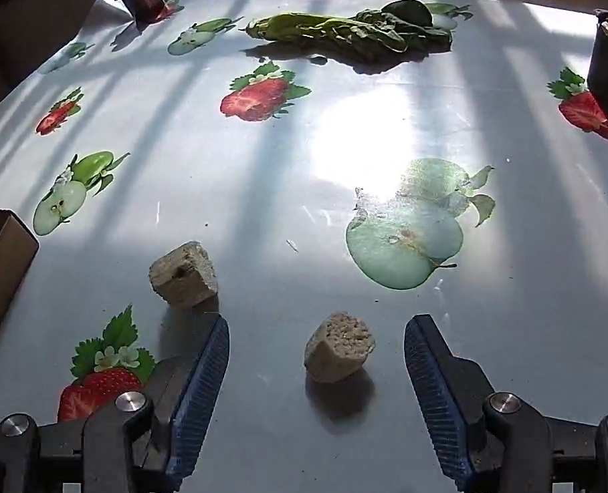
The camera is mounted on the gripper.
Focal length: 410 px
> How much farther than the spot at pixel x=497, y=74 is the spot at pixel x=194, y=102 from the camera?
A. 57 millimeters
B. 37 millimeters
A.
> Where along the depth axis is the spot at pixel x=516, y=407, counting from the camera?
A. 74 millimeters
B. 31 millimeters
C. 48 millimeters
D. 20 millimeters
A.
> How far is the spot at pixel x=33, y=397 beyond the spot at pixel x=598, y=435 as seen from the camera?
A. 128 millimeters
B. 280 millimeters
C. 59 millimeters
A.
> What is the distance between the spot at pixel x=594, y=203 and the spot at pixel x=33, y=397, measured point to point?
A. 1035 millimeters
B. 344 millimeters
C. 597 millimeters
B.
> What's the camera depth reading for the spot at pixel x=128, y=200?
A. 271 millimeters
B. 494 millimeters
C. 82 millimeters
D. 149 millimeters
A.
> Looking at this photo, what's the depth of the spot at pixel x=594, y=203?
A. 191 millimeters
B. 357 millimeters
A.
